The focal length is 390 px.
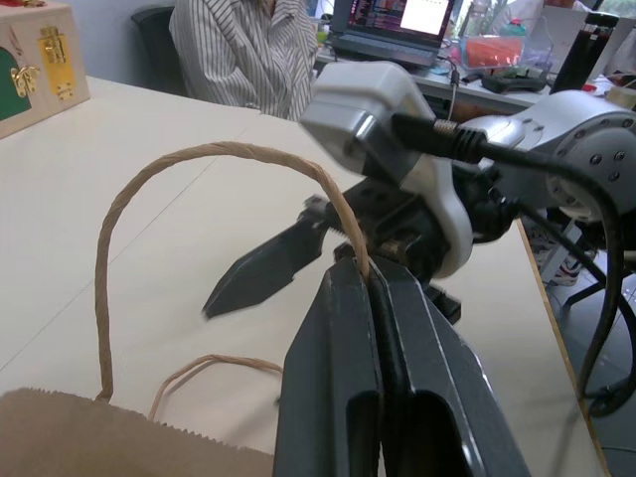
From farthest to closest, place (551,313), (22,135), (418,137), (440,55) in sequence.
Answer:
(440,55) → (22,135) → (551,313) → (418,137)

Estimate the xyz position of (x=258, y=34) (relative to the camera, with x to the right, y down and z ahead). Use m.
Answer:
(-0.129, -0.474, 0.898)

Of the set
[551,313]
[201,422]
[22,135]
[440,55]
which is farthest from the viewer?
[440,55]

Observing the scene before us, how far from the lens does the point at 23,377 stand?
0.902 ft

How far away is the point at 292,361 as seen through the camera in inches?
2.53

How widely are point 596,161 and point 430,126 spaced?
0.138 meters

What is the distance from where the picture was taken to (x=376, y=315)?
72 mm

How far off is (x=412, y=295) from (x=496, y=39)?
1.272 m

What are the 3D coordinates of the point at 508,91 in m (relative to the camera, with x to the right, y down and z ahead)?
(0.513, -0.395, 1.036)

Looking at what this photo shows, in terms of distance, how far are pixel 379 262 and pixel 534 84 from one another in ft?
3.935

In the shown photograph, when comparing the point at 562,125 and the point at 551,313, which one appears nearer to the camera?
the point at 562,125

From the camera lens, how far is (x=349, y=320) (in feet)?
0.221

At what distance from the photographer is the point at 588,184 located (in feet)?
0.515

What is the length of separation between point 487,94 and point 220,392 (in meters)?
1.026

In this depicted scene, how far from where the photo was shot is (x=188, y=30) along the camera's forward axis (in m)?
0.830

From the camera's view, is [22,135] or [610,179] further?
[22,135]

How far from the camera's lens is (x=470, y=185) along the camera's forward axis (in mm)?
205

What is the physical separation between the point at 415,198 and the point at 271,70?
865mm

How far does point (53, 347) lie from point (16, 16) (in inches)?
20.74

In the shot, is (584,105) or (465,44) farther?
(465,44)

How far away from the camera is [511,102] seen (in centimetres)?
101.2

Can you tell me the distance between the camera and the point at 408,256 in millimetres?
181

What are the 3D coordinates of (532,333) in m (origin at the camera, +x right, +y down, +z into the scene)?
(0.204, 0.088, 0.367)
